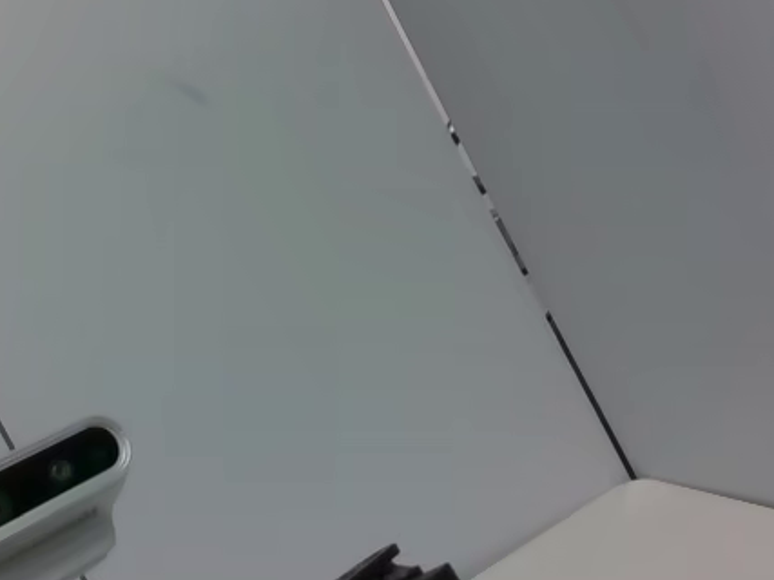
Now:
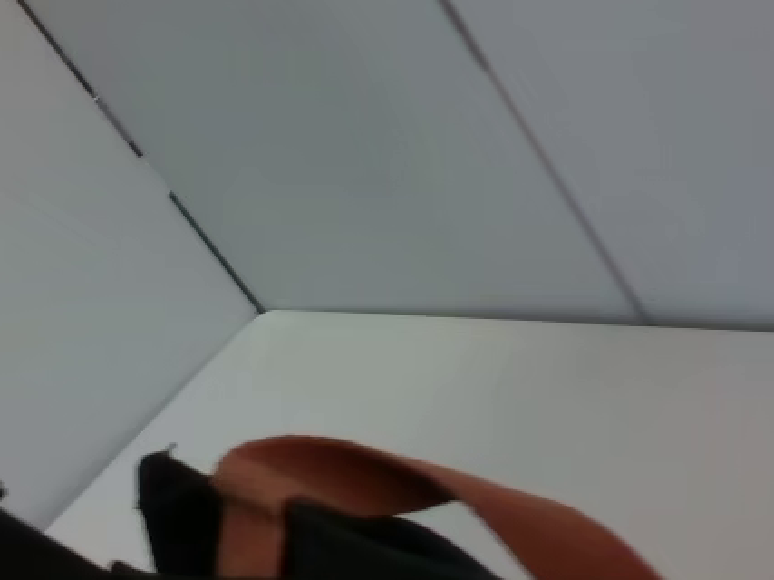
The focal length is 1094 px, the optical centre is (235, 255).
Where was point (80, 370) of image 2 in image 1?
[427, 493]
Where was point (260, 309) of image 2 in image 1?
[632, 473]
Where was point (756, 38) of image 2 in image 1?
out of view
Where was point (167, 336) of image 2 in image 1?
[525, 480]
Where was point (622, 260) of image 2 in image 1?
out of view
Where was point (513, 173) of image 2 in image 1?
out of view
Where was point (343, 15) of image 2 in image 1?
out of view
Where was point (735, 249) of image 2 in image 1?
out of view
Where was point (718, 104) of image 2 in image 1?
out of view
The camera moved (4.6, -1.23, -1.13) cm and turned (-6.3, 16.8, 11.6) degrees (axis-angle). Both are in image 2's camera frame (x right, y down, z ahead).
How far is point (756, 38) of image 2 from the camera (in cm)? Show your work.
Match in image 1: out of view, so can't triangulate
Estimated depth ≈ 42.3 cm
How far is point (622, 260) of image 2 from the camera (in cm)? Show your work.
Match in image 1: out of view, so can't triangulate
Estimated depth ≈ 57.0 cm
